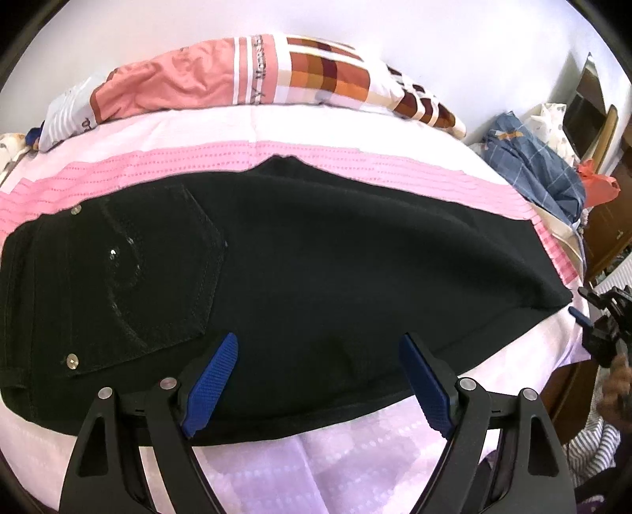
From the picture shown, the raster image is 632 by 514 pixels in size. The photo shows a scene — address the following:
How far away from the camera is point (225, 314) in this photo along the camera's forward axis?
0.137 metres

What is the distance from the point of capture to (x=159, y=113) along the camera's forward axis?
28.8cm

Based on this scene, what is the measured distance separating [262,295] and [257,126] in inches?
10.77

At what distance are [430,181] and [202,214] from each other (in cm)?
31.8

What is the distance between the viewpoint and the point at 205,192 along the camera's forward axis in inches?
6.64

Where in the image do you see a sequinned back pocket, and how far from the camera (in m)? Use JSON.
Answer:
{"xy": [158, 269], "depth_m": 0.132}

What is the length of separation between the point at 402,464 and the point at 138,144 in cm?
43.5

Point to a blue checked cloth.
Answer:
(537, 166)

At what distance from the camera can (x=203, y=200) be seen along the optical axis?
166 mm

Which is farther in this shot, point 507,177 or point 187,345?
point 507,177

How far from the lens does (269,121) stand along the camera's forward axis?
32.1 centimetres

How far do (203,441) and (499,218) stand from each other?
447 millimetres

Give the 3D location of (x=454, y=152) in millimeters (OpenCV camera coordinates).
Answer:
(319, -269, 457)

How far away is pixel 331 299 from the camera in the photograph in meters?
0.159

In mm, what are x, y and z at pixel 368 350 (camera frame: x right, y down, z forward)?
(34, 55, 151)

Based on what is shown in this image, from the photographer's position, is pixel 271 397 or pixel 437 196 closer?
pixel 271 397

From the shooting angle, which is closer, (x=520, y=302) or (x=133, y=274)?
(x=133, y=274)

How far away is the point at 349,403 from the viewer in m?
0.133

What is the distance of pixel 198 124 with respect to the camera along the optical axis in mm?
283
